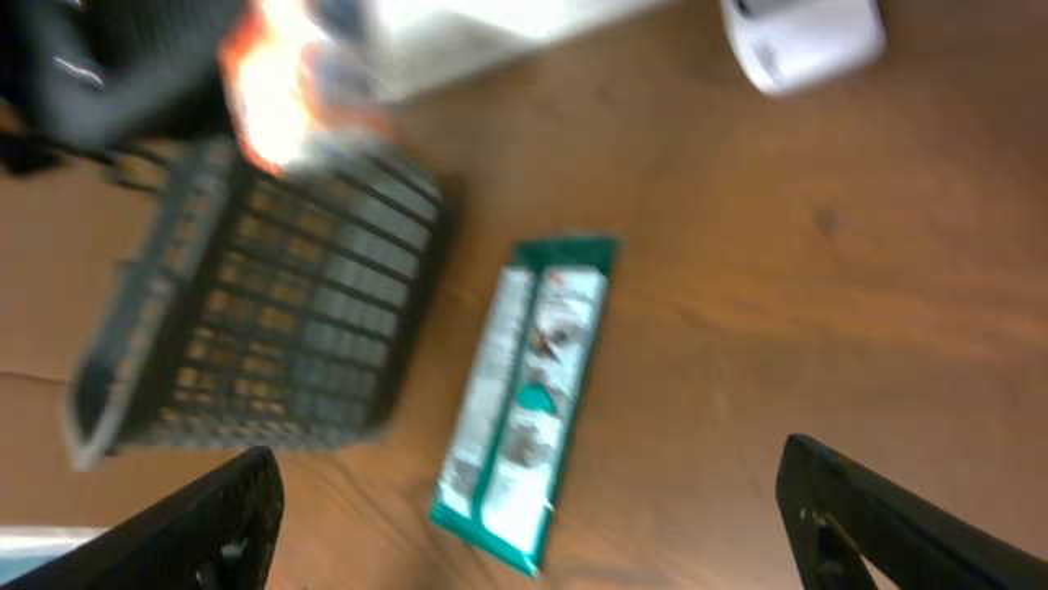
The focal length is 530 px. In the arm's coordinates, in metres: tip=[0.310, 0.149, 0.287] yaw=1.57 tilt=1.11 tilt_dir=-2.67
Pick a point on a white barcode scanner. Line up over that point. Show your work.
White barcode scanner: at (803, 40)
Spot straight below the gripper: (886, 550)
Error right in the image ~ 0.048 m (measured in the arm's xy plane; from this camera angle, the point appears left of the landing spot)
Error up in the image ~ 0.329 m
Image right, in the arm's axes = (cos(yaw), sin(yaw)) = (cos(1.57), sin(1.57)) = (0.001, 1.000)
Image up, in the arm's axes = (-sin(yaw), cos(yaw)) = (-1.000, 0.001)
Move = error right * image right + error up * image up = 0.048 * (0.001, 1.000) + 0.329 * (-1.000, 0.001) = (-0.329, 0.048) m
Target = tip + move = (0.310, 0.149) + (-0.329, 0.048) = (-0.019, 0.197) m
Length of the move = sqrt((-0.329)**2 + 0.048**2) = 0.332 m
Lined up before moving (within 0.02 m)? 0.332 >= 0.02, so no
